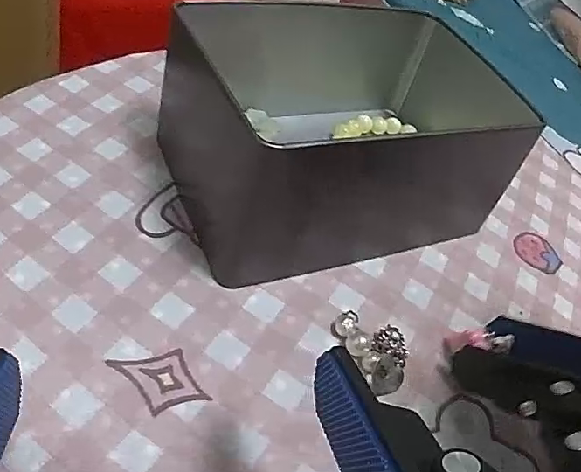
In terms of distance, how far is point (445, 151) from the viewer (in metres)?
0.190

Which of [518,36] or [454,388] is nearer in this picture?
[454,388]

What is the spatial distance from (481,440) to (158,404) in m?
0.120

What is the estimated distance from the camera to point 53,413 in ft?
0.489

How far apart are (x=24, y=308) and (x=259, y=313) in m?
0.084

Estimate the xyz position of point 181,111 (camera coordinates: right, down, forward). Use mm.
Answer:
(-42, -49, 206)

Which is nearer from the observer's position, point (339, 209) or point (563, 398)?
point (563, 398)

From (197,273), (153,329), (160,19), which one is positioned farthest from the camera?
(160,19)

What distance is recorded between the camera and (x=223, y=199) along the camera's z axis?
0.181 m

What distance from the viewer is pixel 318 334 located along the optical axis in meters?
0.198

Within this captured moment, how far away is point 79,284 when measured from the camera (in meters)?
0.182

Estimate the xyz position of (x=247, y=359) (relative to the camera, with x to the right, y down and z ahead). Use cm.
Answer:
(-1.4, 4.2, 18.3)

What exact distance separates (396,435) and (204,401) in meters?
0.092

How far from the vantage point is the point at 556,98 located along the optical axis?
1129mm

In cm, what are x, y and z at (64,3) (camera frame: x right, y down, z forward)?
(-47.1, -51.0, 101.9)

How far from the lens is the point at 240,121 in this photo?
15.9cm

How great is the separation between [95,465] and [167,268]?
7.9 centimetres

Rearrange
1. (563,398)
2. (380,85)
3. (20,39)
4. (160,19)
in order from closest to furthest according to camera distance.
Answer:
(563,398) → (380,85) → (20,39) → (160,19)

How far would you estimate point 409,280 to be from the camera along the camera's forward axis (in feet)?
0.751

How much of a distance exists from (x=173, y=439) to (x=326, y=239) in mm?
90

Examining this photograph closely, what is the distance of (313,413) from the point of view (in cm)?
17.6

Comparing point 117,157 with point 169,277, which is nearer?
point 169,277

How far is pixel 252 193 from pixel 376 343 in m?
0.078
